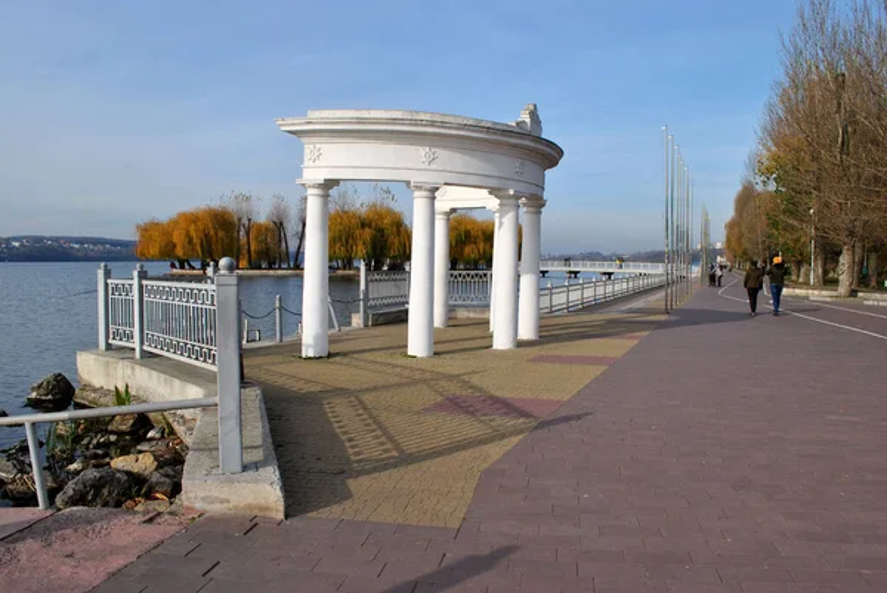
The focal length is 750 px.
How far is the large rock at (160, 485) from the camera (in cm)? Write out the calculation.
Opposite edges: (143, 488), (176, 488)
Real span ≈ 30.8 cm
Span in the image = 176 - 143 = 33 px
Distance from the camera = focal length × real span / span in the image = 750 × 30.8 / 33 = 700.0 cm
